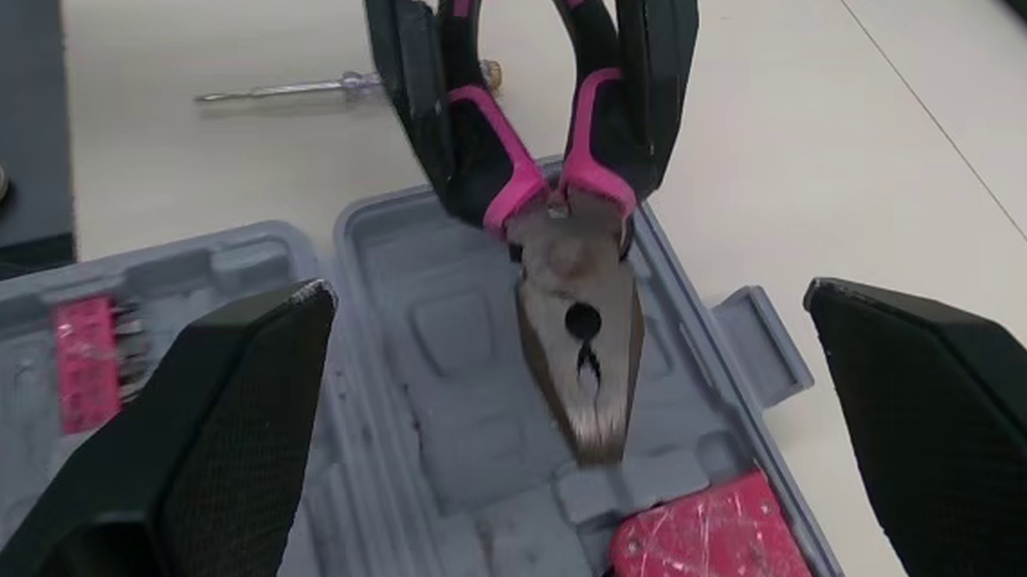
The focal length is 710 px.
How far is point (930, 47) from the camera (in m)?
0.384
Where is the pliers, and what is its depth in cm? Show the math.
Location: (568, 228)
Endpoints: (449, 210), (635, 206)
Size in the image = sqrt((635 - 449)^2 + (210 - 206)^2) = 186 px
Actual size ≈ 4.3 cm
Depth = focal length * actual size / size in the image = 710 * 4.3 / 186 = 16.4 cm
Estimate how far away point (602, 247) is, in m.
0.153
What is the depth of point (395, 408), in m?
0.225
